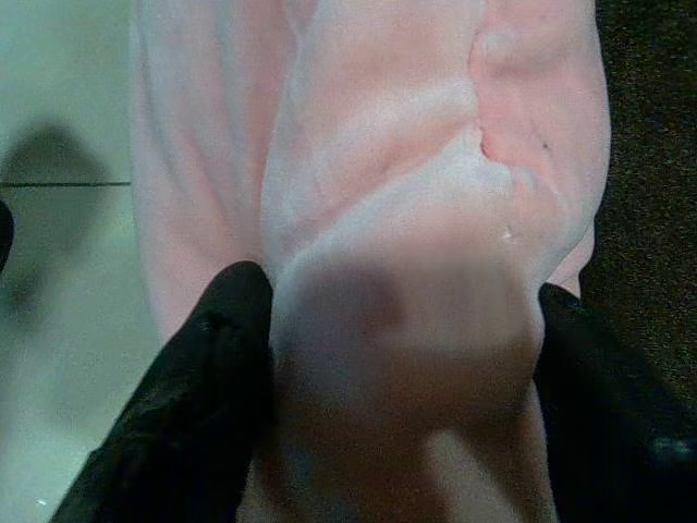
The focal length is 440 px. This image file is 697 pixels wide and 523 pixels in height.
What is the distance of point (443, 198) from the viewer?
0.208 ft

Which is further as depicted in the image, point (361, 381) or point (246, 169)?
point (246, 169)

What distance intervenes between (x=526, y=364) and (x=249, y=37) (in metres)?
0.076

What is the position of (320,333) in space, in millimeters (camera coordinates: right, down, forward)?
(-5, 12, 68)

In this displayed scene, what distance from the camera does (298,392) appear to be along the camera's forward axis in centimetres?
7.1

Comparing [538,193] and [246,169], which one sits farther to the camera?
[246,169]

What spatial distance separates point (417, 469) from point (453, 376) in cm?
1.6

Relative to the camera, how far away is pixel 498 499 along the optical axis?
73 mm

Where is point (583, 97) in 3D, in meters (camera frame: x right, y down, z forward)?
(0.045, -0.032, 0.086)

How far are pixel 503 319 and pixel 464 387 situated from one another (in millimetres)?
14

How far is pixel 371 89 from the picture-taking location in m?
0.067

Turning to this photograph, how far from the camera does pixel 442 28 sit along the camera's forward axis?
0.232ft

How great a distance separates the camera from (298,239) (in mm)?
70

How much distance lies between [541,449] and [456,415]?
18mm

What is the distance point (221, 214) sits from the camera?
4.16 inches

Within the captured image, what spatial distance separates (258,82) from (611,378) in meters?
0.076

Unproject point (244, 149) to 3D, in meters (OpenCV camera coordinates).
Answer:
(-0.022, -0.022, 0.091)

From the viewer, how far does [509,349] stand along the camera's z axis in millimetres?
67

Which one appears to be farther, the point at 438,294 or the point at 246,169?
the point at 246,169

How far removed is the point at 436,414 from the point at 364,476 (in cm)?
1.5

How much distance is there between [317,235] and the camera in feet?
0.228
